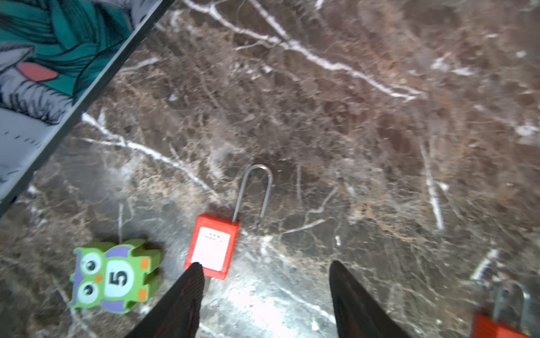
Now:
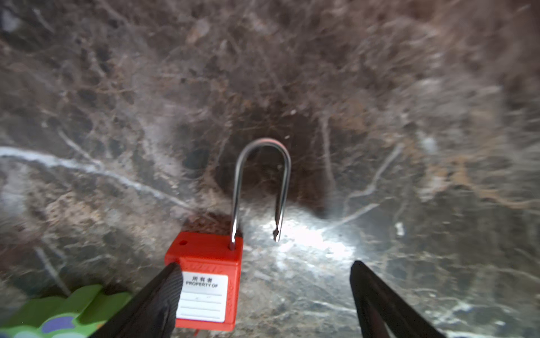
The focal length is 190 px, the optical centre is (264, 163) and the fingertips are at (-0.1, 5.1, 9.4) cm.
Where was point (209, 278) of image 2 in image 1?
[218, 235]
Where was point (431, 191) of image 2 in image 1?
[354, 219]
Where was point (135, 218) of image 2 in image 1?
[186, 198]
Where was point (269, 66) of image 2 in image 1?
[276, 137]
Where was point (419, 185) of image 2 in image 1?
[347, 213]
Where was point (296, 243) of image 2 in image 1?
[275, 236]
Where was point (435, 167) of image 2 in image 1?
[355, 204]
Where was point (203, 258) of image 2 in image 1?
[218, 221]
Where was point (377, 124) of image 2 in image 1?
[324, 174]
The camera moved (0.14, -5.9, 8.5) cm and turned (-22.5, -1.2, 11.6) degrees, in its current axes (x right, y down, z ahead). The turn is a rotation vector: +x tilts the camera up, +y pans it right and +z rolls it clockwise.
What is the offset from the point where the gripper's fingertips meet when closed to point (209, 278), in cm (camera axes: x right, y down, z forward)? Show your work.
In image 1: (218, 235)
Lens distortion: small
Without the rotation = (218, 235) rotated by (22.5, 1.2, -11.6) degrees = (232, 164)
Shift in y = 164 - 278 = -114 px
Pixels from centre = 164 - 163 = 1 px
Depth = (focal length * move down - pixels from centre * move ahead) / shift = (190 * (-5.9) - 1 * 8.5) / (-114) = (-1121 - 8.5) / (-114) = -1129.5 / (-114) = 9.9 cm
Right of the camera ~ -2.9 cm
Down from the camera ~ 5.7 cm
Offset = (right, down, depth) - fingertips = (-2.9, 5.7, 9.9) - (-0.1, 5.1, 9.4) = (-2.8, 0.6, 0.5) cm
Would closing now pinch that exact spot? maybe
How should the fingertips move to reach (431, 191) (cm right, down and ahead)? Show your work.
In image 1: (354, 219)
Lens distortion: small
Without the rotation = (354, 219) rotated by (22.5, 1.2, -11.6) degrees = (359, 124)
Shift in x = 359 - 431 = -72 px
Pixels from centre = 359 - 264 = 95 px
Depth = (focal length * move right - pixels from centre * move ahead) / shift = (190 * 0.14 - 95 * 8.5) / (-72) = (26.6 - 807.5) / (-72) = -780.9 / (-72) = 10.8 cm
Right of the camera = (x - centre x) * depth / focal length = (431 - 264) * 10.8 / 190 = 9.5 cm
Down from the camera = (y - centre y) * depth / focal length = (191 - 163) * 10.8 / 190 = 1.6 cm
Offset = (right, down, depth) - fingertips = (9.5, 1.6, 10.8) - (-0.1, 5.1, 9.4) = (9.6, -3.5, 1.4) cm
Would closing now pinch that exact spot? no
